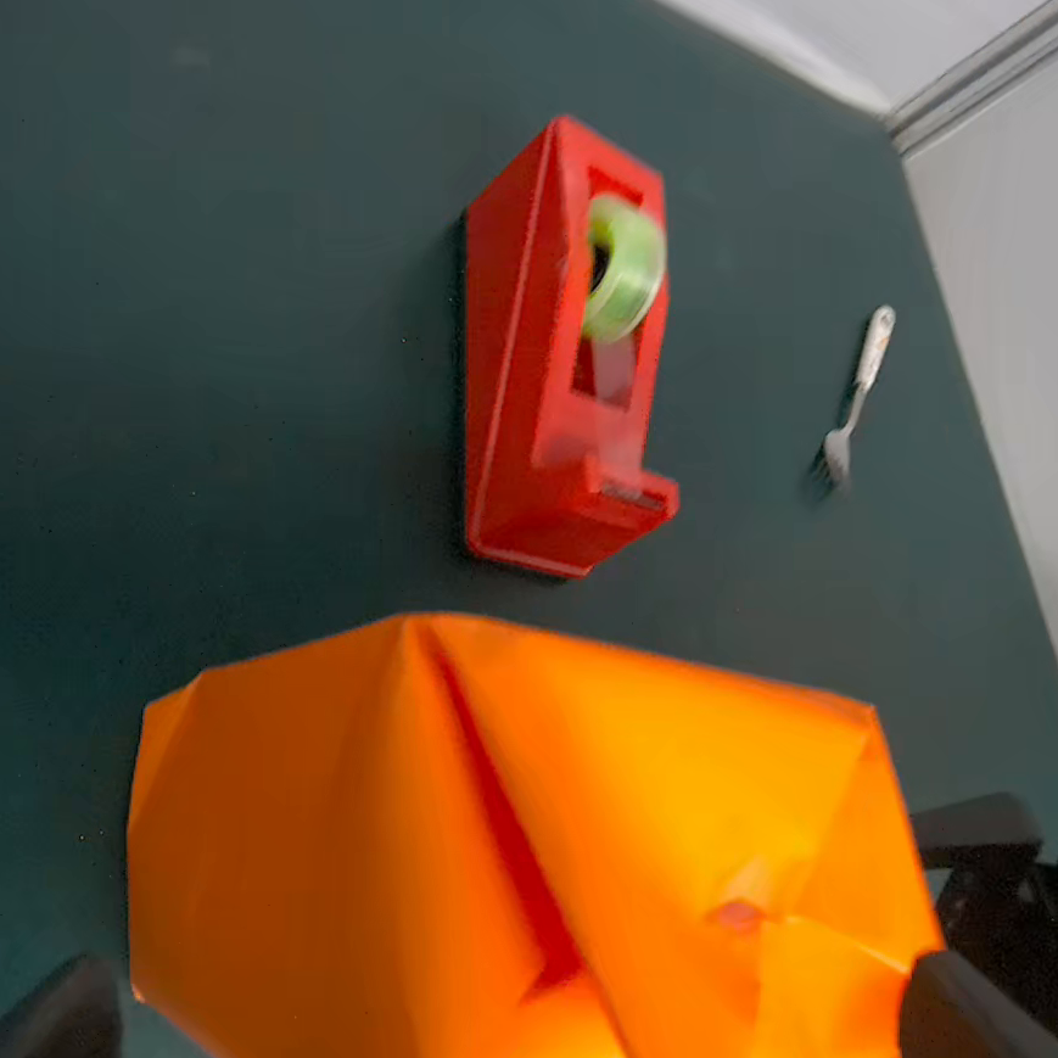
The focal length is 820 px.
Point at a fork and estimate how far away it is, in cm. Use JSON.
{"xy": [880, 318], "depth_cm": 56.7}
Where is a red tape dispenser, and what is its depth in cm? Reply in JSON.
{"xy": [564, 231], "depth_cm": 29.8}
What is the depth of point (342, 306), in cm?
31.0
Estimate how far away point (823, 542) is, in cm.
46.6
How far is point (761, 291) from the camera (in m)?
0.498
